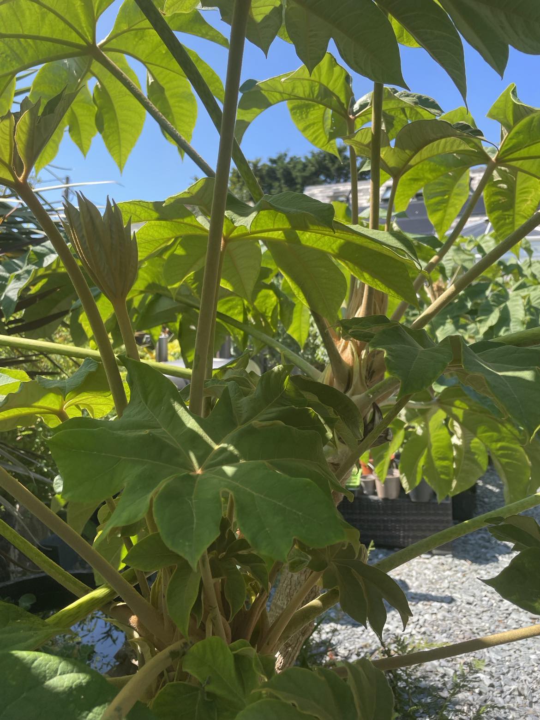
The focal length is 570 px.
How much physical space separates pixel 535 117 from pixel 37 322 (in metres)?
0.98

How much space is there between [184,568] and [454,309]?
2318 millimetres

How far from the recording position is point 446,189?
1.01 m

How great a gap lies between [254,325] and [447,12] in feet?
2.32

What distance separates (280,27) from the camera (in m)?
0.69

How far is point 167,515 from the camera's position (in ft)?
1.12

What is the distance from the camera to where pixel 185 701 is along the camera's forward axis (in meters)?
0.46

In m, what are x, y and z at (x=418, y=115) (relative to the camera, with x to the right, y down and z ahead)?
(0.24, -0.39, 0.90)

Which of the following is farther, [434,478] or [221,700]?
[434,478]

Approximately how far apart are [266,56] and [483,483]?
165 inches

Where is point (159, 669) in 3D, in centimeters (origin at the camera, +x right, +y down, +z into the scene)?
(-9, 25, 45)

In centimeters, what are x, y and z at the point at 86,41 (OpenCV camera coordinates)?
(-26, -45, 80)

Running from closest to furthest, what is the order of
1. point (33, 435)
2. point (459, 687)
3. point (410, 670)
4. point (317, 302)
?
point (317, 302), point (459, 687), point (410, 670), point (33, 435)

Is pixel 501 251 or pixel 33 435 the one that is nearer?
pixel 501 251

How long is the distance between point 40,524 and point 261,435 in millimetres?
2152

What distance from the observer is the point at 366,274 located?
0.64 m

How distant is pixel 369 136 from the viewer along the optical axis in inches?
32.1

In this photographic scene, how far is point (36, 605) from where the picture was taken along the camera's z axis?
1.50 metres

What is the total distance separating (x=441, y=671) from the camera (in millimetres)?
1982

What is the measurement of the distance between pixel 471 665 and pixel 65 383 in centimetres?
162

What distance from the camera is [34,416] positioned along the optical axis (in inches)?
27.6

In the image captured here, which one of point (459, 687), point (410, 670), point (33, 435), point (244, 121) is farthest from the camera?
point (33, 435)

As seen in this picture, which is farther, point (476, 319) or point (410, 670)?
point (476, 319)
